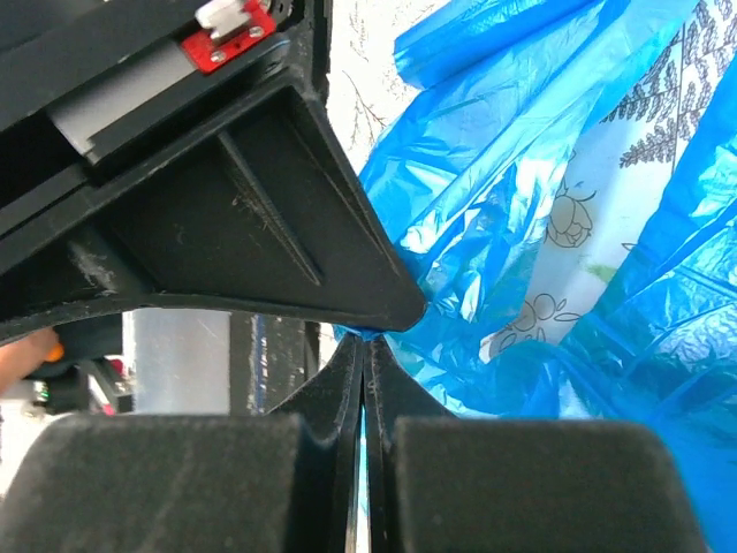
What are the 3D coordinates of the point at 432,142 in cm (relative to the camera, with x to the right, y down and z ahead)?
(2.2, -4.9, 15.8)

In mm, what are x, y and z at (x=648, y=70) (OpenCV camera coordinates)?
(88, -66, 140)

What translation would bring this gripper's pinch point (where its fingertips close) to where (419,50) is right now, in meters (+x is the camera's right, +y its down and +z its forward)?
(0.020, -0.105, 0.018)

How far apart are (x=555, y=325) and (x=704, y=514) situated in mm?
69

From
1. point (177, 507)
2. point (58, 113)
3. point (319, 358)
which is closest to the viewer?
point (177, 507)

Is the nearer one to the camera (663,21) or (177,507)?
(177,507)

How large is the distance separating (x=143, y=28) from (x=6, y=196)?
0.045 m

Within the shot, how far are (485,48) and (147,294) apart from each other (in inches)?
5.34

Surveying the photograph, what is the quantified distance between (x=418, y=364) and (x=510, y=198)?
6.4 centimetres

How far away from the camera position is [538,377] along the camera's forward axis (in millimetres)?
162

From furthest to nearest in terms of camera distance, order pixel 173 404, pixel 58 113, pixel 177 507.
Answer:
pixel 173 404 > pixel 58 113 > pixel 177 507

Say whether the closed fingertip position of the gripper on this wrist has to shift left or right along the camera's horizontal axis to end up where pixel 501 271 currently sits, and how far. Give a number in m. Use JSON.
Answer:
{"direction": "right", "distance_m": 0.041}

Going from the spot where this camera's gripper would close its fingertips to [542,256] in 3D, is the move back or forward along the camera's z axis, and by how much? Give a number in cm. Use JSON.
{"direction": "forward", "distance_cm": 2.0}

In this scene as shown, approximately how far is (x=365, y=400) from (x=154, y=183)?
0.232ft

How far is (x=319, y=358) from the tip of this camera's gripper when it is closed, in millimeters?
153

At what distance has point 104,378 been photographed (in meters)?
0.801

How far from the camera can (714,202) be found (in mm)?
126

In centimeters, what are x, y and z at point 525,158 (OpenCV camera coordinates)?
(4.7, -3.7, 13.4)

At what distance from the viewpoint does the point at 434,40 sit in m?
0.163

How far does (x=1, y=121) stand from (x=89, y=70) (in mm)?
17

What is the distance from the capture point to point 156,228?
10.9 centimetres

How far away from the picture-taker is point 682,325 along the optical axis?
13.2cm

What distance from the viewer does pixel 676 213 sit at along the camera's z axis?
133 millimetres

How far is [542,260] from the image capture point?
0.554 ft

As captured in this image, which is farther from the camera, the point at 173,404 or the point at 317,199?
the point at 173,404

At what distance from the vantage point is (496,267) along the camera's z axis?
0.137 m

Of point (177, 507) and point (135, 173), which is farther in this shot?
point (135, 173)
